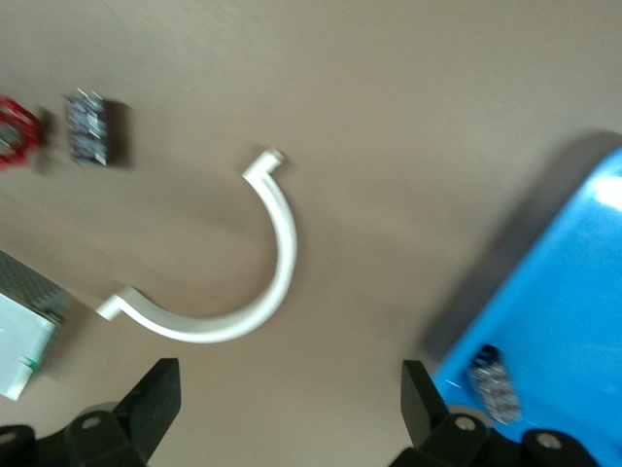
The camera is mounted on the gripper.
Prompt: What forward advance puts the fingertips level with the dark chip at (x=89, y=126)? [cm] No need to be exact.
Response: 11 cm

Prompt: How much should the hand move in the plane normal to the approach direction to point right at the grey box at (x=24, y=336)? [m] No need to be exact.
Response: left: 0.22 m, then down: 0.03 m

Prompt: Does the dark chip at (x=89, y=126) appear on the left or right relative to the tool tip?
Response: left

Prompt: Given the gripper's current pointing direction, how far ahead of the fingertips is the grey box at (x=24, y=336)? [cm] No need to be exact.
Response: 14 cm

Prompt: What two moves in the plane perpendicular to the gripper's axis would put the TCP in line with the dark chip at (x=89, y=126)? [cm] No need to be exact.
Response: left: 14 cm, then up: 13 cm

